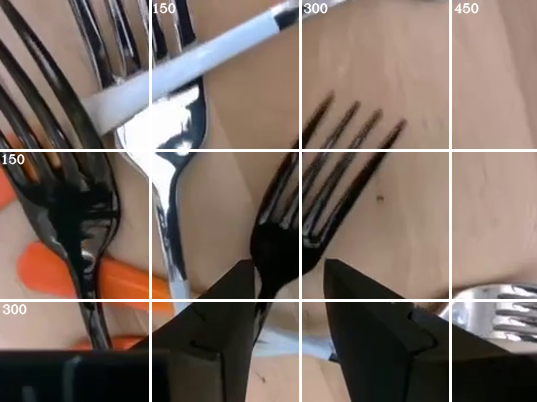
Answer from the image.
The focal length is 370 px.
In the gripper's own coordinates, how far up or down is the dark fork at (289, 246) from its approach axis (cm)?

Up by 0.8 centimeters

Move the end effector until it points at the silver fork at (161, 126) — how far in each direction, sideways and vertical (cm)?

Left by 3.5 centimeters and up by 4.2 centimeters

